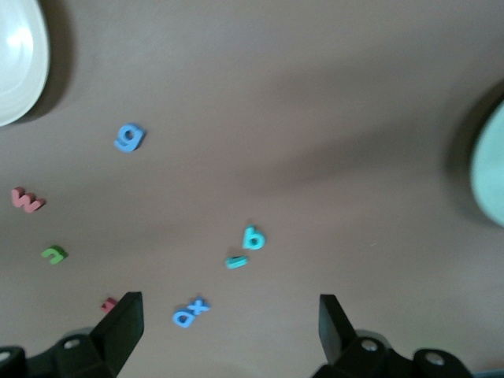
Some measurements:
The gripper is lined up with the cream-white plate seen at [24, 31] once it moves 208 millimeters to the left and 196 millimeters up.
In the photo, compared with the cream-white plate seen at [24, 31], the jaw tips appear lower.
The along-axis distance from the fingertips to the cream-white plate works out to 152 millimeters.
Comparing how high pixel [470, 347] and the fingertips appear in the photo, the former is lower.
